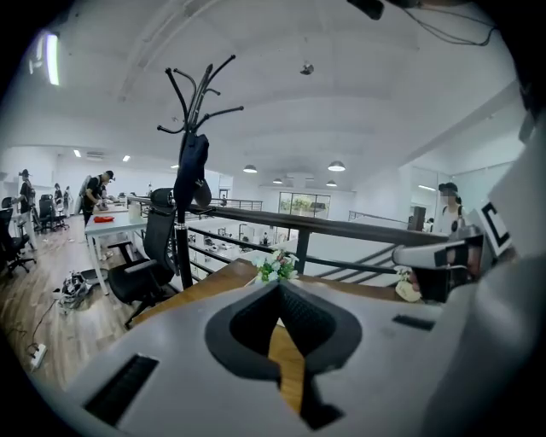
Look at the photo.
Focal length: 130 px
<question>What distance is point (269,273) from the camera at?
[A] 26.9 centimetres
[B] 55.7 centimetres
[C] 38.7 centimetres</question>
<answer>[C]</answer>
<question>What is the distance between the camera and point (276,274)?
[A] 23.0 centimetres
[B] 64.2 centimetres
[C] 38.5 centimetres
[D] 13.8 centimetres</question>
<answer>[C]</answer>
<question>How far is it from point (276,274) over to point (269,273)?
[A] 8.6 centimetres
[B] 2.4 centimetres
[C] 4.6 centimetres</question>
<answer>[B]</answer>
